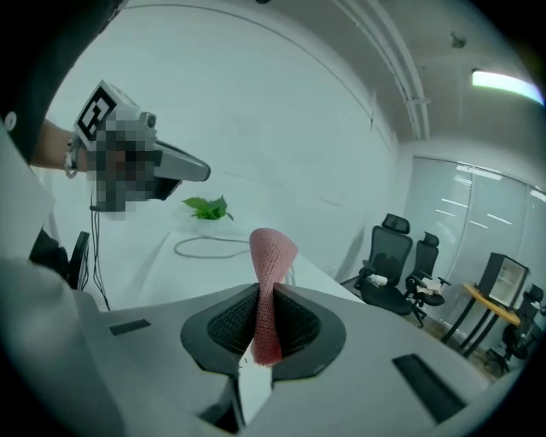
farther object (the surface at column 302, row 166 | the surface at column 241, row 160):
the surface at column 302, row 166
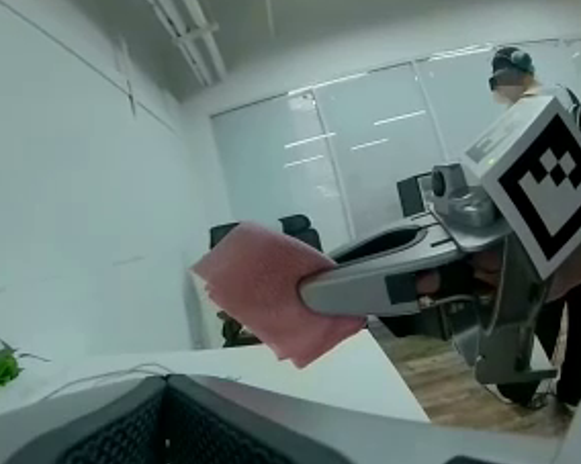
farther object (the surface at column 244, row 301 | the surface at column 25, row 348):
the surface at column 25, row 348
